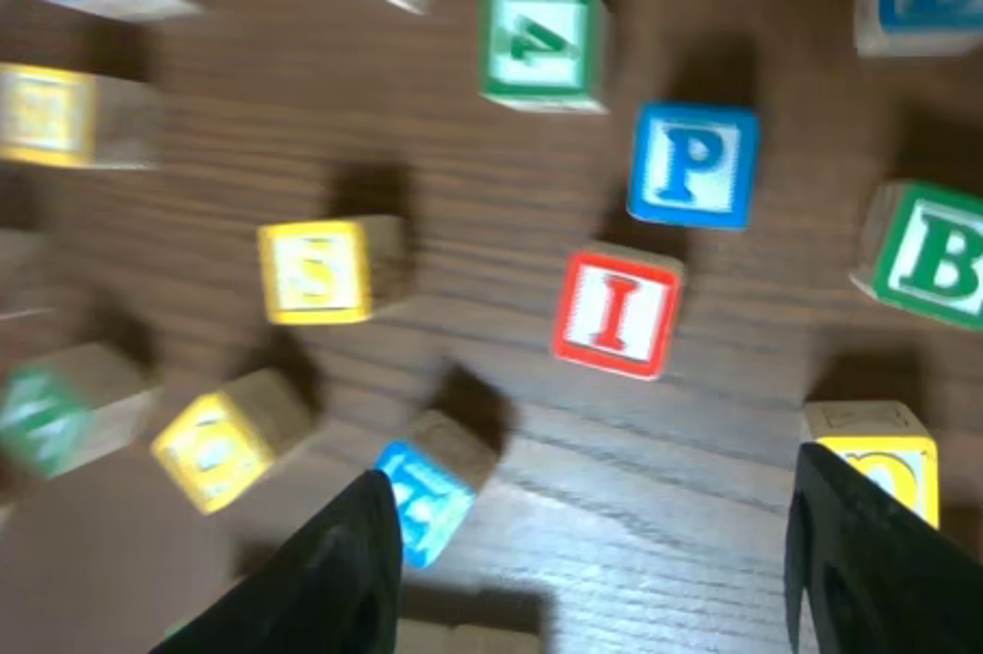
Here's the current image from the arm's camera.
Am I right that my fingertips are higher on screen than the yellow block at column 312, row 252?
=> No
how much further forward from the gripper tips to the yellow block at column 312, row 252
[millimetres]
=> 117 millimetres
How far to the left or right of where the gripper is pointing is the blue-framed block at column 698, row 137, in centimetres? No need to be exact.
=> Right 3 centimetres
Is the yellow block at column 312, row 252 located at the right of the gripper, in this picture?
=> No
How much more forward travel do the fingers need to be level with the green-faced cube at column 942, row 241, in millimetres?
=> 87 millimetres
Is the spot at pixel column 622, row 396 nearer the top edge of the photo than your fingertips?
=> Yes
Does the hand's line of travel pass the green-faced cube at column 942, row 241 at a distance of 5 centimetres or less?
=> No
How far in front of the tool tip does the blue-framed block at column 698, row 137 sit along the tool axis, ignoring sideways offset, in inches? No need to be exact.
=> 4 inches
